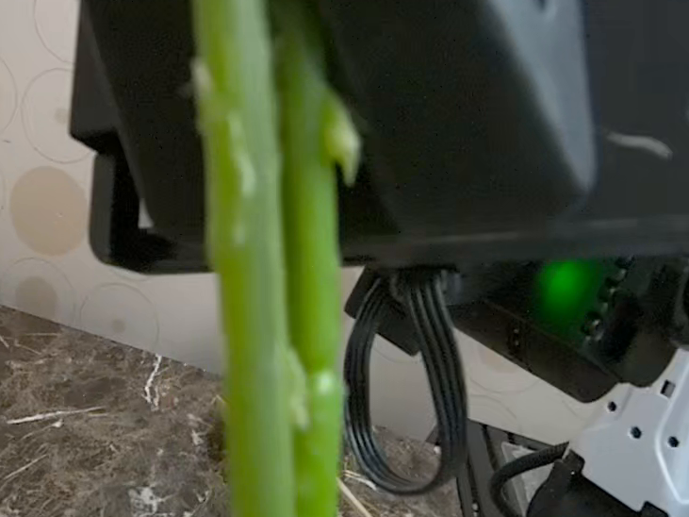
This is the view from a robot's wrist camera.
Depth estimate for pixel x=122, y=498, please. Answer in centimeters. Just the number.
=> 49.0
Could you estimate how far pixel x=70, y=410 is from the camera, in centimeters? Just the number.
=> 56.5
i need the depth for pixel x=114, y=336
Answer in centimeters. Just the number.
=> 77.8
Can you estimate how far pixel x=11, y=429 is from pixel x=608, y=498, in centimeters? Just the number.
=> 44.9
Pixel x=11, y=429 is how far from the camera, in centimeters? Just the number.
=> 51.8
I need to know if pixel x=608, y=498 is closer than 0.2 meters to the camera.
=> no
